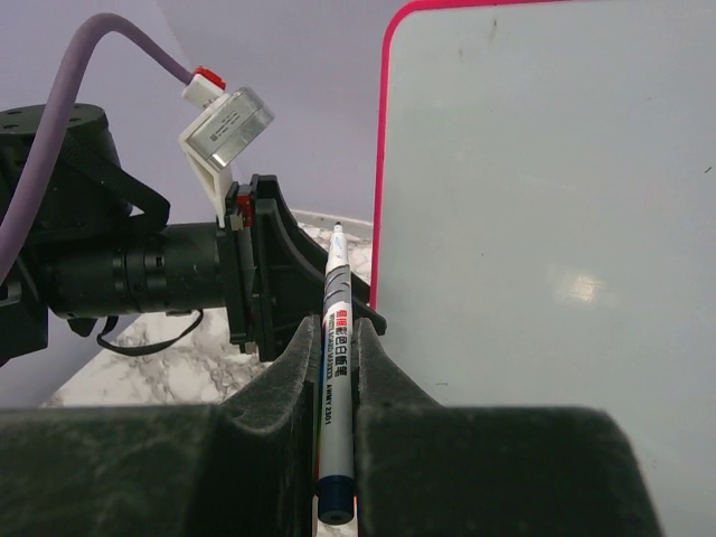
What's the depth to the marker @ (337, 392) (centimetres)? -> roughly 10.8cm
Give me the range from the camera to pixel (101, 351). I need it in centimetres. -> roughly 74.3cm
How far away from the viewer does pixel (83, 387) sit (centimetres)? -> roughly 65.7cm
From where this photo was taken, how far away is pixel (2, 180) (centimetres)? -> roughly 21.2cm
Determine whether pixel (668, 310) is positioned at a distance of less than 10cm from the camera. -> no
